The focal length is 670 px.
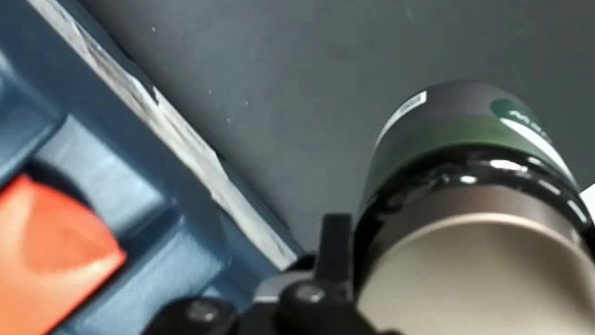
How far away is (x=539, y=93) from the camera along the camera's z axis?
2.108ft

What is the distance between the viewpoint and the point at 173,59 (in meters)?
0.479

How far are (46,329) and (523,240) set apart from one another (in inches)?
5.24

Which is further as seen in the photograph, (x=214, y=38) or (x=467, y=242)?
(x=214, y=38)

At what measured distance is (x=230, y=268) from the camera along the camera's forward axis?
0.757 ft

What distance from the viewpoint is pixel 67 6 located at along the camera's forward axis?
0.350 meters

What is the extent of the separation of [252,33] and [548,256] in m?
0.392

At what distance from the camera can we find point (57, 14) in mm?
301

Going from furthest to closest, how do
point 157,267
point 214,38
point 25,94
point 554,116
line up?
point 554,116
point 214,38
point 157,267
point 25,94

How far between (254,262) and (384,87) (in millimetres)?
322

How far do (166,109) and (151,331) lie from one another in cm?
30.5

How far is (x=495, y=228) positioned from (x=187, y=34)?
0.379 meters

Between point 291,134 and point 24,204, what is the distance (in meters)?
0.378

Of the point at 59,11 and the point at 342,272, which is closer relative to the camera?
the point at 342,272

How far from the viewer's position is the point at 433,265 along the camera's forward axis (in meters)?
0.133

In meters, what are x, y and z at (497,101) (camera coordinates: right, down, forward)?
(0.062, -0.020, 0.201)

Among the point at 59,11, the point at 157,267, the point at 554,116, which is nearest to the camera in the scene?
the point at 157,267

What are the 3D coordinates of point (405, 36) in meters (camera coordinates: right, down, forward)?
(0.090, -0.109, 0.550)

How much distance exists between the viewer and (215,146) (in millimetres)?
524

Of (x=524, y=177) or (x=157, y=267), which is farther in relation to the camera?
(x=157, y=267)

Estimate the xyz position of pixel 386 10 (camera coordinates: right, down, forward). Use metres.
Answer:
(0.072, -0.126, 0.531)

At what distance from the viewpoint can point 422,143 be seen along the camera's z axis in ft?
0.561

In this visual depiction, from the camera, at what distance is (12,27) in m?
0.187
